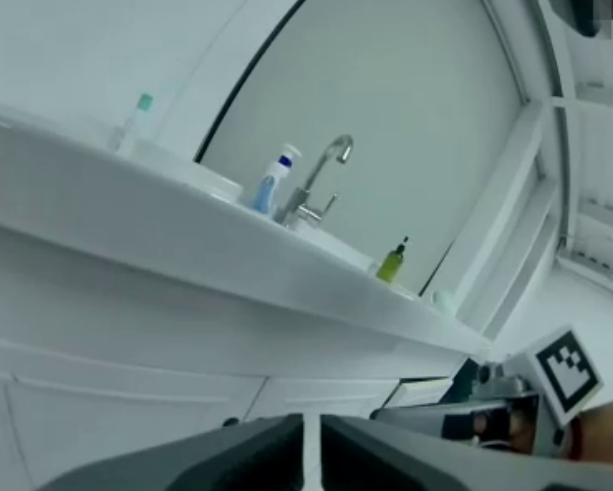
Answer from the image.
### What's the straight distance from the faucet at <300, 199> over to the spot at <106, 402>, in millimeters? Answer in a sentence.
From the faucet at <300, 199> to the spot at <106, 402> it is 560 millimeters.

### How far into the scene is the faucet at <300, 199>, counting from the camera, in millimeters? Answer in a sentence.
From where the picture was taken, the faucet at <300, 199> is about 634 millimeters away.

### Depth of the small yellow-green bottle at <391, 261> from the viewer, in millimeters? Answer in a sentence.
The distance between the lens and the small yellow-green bottle at <391, 261> is 839 millimeters.

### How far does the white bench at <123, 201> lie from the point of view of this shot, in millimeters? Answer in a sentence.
The estimated depth of the white bench at <123, 201> from the camera is 107 millimeters.

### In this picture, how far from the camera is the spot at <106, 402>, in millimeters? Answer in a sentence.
The image puts the spot at <106, 402> at a depth of 154 millimeters.

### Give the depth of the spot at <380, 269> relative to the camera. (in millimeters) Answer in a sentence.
The spot at <380, 269> lies at roughly 850 millimeters from the camera.

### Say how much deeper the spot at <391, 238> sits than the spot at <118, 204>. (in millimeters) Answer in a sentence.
The spot at <391, 238> sits deeper in the scene than the spot at <118, 204>, by 1146 millimeters.

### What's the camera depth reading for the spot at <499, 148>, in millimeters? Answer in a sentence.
The depth at the spot at <499, 148> is 1500 millimeters.

